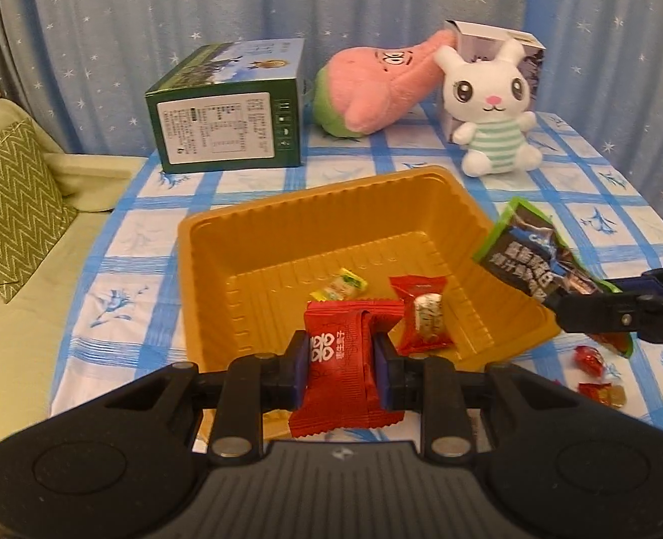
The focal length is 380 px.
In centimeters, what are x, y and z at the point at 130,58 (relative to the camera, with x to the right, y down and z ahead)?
(-54.6, -55.5, 78.4)

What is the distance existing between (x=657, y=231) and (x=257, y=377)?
23.53 inches

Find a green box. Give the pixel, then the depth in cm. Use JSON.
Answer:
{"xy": [229, 117], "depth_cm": 43.6}

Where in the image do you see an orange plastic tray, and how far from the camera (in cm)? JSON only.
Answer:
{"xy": [211, 252], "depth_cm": 33.6}

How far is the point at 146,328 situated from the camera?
0.320 meters

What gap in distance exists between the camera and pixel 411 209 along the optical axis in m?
0.380

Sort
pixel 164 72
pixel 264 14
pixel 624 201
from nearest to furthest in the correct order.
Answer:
1. pixel 624 201
2. pixel 264 14
3. pixel 164 72

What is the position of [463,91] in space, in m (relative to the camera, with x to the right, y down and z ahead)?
(0.170, -0.228, 0.422)

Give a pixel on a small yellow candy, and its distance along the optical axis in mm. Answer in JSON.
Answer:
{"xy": [344, 285], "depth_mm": 335}

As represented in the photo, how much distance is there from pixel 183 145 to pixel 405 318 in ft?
1.199

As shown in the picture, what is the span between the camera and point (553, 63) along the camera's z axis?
0.602m

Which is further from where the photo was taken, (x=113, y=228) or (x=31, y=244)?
(x=31, y=244)

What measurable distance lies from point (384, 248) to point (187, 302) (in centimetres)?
20.7

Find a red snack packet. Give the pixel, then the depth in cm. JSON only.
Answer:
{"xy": [339, 373], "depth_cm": 14.0}

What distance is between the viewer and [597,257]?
0.374m

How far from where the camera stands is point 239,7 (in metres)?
0.625

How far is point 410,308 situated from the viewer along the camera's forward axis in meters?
0.303

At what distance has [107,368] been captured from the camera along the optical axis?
0.289m

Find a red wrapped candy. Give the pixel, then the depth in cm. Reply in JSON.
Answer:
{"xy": [422, 315], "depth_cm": 29.4}

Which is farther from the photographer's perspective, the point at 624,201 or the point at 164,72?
the point at 164,72

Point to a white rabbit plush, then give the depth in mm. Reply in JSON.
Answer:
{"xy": [492, 107], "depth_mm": 415}

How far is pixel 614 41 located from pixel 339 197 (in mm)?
691

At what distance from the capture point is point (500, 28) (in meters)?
0.440
